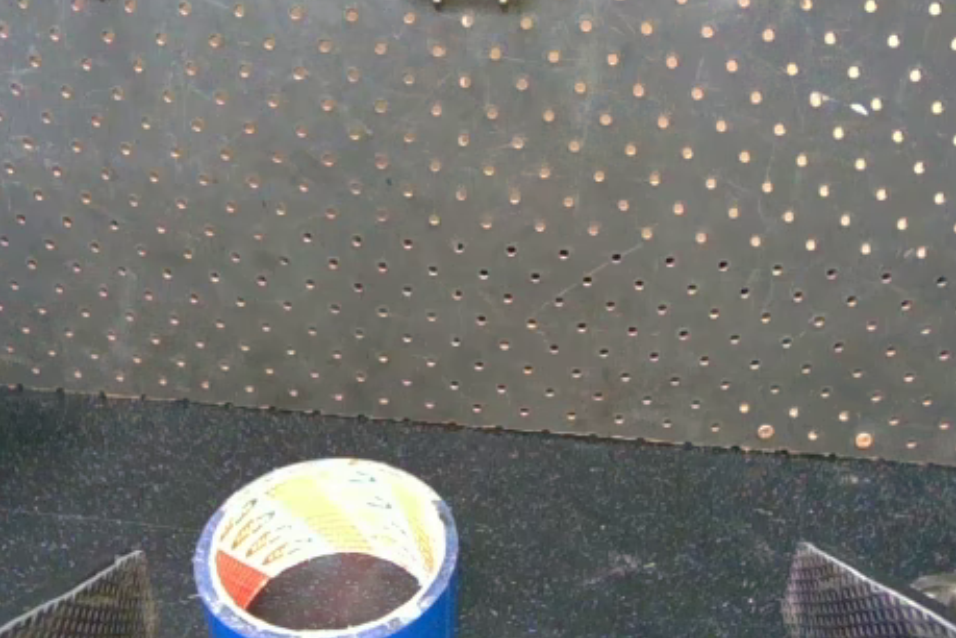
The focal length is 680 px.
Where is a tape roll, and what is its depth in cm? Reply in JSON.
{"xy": [323, 509], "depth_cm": 27.6}
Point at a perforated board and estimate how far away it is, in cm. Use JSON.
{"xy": [675, 205], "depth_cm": 31.5}
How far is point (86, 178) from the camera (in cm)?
34.3
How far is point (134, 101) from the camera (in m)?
0.322
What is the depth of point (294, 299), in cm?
36.0
